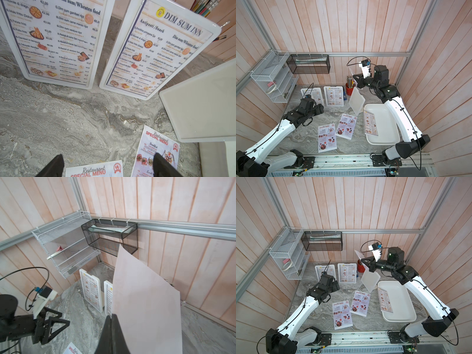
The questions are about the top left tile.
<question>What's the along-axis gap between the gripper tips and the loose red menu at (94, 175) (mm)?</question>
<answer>Around 87 millimetres.</answer>
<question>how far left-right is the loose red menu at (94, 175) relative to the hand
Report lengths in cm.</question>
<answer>3.1 centimetres to the left.</answer>
